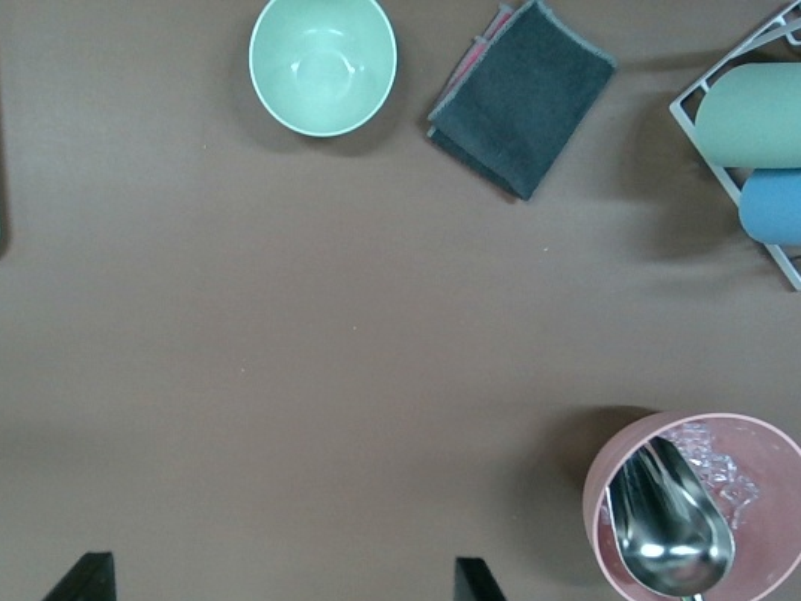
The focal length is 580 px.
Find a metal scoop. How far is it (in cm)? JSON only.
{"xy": [673, 536], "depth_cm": 52.3}
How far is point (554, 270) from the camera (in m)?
0.544
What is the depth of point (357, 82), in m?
0.497
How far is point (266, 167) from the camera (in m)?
0.527
